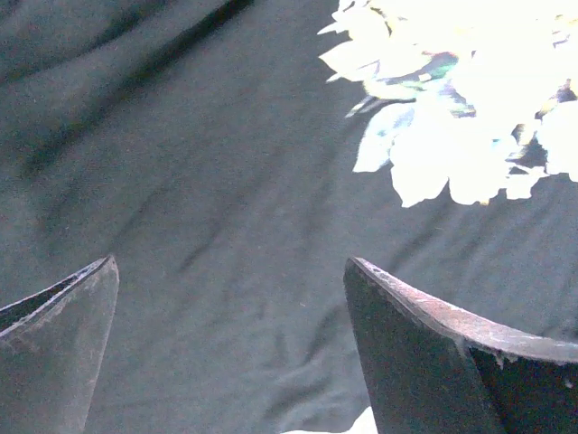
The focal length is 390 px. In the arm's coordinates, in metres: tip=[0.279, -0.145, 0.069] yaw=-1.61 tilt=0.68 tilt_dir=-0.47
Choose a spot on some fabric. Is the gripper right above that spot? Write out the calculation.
Fabric: pixel (87, 130)
Spot straight below the gripper: (197, 228)
Gap right in the image ≈ -0.047 m
Gap up in the image ≈ 0.049 m
Image right, in the arm's axes = (cos(yaw), sin(yaw)) = (cos(-1.61), sin(-1.61)) = (-0.039, -0.999)
Image up, in the arm's axes = (-sin(yaw), cos(yaw)) = (0.999, -0.039)
Move = gap right × image right + gap up × image up = -0.047 × (-0.039, -0.999) + 0.049 × (0.999, -0.039) = (0.051, 0.045) m
New position = tip + move = (0.279, -0.145) + (0.051, 0.045) = (0.330, -0.100) m
Distance to move = √(0.051² + 0.045²) = 0.068 m
Lined up (within 0.02 m)? 0.068 ≥ 0.02, so no
